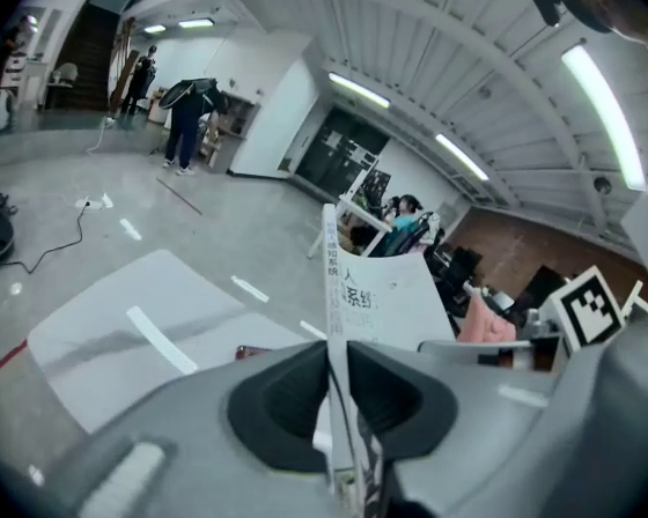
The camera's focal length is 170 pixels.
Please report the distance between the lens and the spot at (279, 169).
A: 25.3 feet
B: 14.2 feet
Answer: B: 14.2 feet
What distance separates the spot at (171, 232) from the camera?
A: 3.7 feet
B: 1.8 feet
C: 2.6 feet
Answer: A: 3.7 feet
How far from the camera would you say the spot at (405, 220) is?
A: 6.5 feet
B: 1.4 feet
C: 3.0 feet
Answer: A: 6.5 feet
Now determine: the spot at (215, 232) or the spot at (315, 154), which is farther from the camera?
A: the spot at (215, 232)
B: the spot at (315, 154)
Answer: B: the spot at (315, 154)
